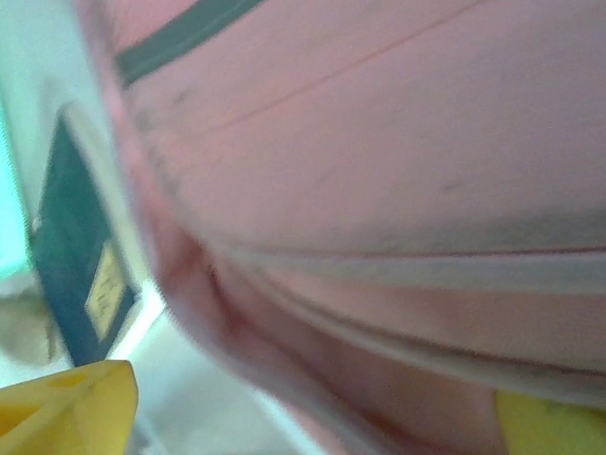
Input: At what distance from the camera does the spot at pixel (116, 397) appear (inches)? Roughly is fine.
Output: Its depth is about 3 inches.
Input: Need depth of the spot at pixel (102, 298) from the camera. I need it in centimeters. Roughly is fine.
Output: About 27 centimeters.
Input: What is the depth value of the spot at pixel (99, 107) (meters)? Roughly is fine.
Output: Approximately 0.23 meters.
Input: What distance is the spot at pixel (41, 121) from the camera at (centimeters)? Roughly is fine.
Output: Around 29 centimeters.
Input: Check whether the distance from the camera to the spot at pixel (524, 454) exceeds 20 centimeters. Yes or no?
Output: no
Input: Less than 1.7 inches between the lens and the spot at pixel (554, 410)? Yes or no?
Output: no
